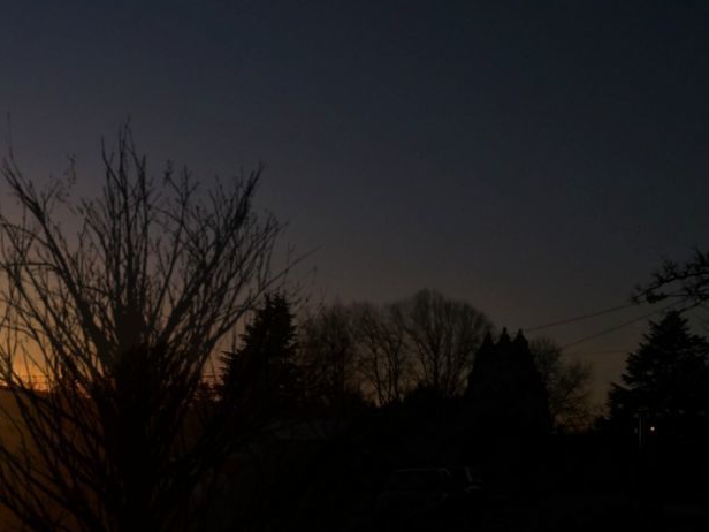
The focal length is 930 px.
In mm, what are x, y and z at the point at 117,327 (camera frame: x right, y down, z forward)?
(-2023, 518, 7832)

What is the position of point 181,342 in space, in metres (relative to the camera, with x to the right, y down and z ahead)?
(-1.50, 0.66, 8.01)

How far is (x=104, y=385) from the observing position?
7.78 meters

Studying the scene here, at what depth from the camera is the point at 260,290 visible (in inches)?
334

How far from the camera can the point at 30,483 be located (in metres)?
7.75

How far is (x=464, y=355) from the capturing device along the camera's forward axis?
259 ft

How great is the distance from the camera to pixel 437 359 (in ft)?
256

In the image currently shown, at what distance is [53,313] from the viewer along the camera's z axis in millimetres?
7743

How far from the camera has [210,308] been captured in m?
8.14

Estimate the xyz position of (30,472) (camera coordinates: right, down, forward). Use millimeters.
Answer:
(-2888, 1836, 7956)

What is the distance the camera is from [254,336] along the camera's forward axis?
334 inches

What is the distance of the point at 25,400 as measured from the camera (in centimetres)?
807
